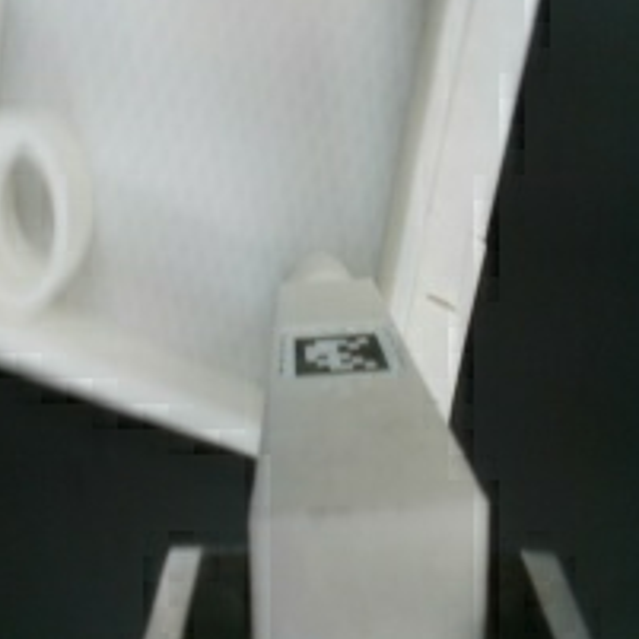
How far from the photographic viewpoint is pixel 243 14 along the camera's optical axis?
180 mm

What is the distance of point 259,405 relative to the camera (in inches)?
7.39

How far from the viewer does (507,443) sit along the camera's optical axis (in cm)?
21.4

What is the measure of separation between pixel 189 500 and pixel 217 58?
99 mm

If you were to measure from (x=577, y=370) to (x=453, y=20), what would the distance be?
107 mm

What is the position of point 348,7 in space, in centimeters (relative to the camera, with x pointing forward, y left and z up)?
(18.3, -1.0, 6.4)

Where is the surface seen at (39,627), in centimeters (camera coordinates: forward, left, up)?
(20.9, 11.5, -7.1)

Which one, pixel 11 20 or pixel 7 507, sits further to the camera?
pixel 7 507

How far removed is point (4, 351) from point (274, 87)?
0.336ft

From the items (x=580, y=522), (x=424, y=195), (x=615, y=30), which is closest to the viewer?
(x=424, y=195)

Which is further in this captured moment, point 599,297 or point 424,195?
point 599,297

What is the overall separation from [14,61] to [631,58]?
9.03 inches

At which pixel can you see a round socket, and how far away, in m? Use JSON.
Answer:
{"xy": [23, 211], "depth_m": 0.181}

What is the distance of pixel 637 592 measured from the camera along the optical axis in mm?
231

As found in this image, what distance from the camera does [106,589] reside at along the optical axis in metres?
0.209

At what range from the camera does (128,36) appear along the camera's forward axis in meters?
0.177

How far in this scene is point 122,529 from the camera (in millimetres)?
206

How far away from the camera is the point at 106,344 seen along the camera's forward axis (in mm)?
177
